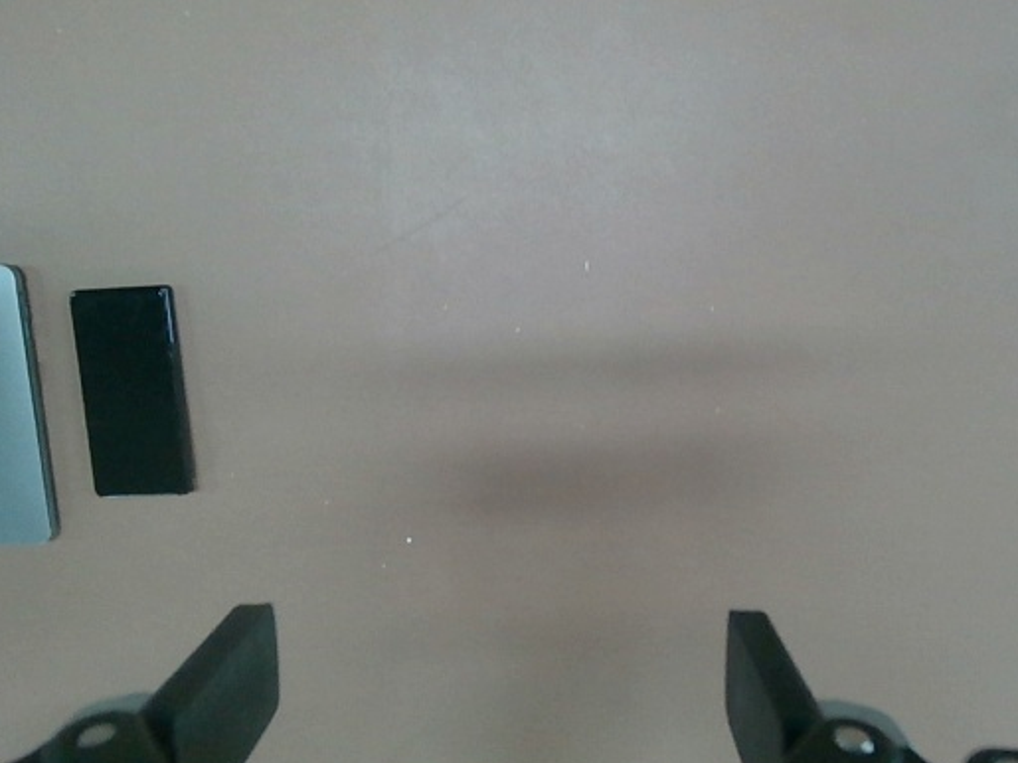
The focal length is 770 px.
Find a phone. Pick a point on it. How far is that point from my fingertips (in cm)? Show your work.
Where the fingertips would meet: pixel (510, 627), depth: about 16.4 cm
Phone: pixel (131, 388), depth: about 55.9 cm
Forward = object depth - fingertip depth = 55.9 - 16.4 = 39.5 cm
Right of the fingertips: about -30.5 cm
Down from the fingertips: about -3.1 cm
Distance = sqrt(forward^2 + right^2 + down^2) = sqrt(39.5^2 + (-30.5)^2 + (-3.1)^2) = 50.0 cm
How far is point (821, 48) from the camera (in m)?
0.538
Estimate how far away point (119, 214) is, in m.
0.548
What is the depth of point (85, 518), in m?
0.582
